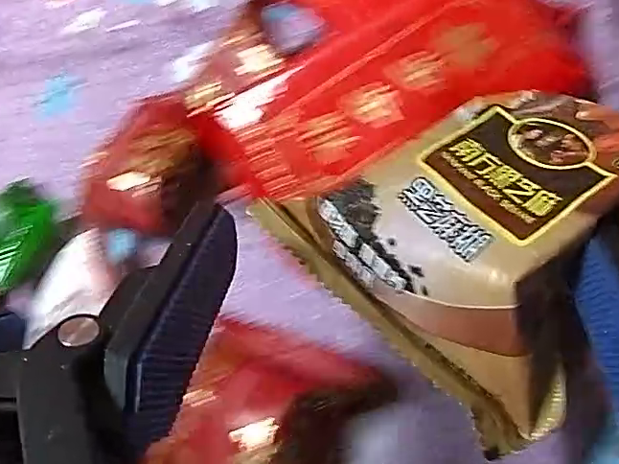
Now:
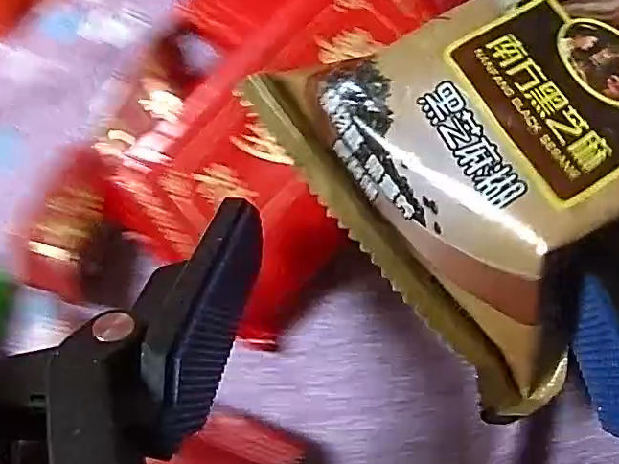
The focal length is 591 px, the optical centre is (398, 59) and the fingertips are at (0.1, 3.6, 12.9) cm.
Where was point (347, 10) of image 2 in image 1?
[466, 5]
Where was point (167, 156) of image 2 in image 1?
[272, 107]
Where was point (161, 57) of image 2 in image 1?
[257, 25]
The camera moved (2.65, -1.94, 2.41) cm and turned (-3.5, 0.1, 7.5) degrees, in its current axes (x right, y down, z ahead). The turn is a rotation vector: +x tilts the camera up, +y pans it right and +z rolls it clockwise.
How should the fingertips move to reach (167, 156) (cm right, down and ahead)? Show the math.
Match in image 1: (272, 107)
Lens distortion: too large to triangulate
Depth ≈ 14.2 cm
Right of the camera ≈ -5.9 cm
Down from the camera ≈ 2.5 cm
Offset = (right, down, depth) − fingertips = (-5.9, 2.5, 14.2) − (0.1, 3.6, 12.9) = (-6.0, -1.1, 1.3) cm
Would the fingertips close on that exact spot? no
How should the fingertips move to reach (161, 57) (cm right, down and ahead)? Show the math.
Match in image 1: (257, 25)
Lens distortion: too large to triangulate
Depth ≈ 17.0 cm
Right of the camera ≈ -7.2 cm
Down from the camera ≈ -0.1 cm
Offset = (right, down, depth) − fingertips = (-7.2, -0.1, 17.0) − (0.1, 3.6, 12.9) = (-7.3, -3.7, 4.1) cm
Would the fingertips close on that exact spot? no
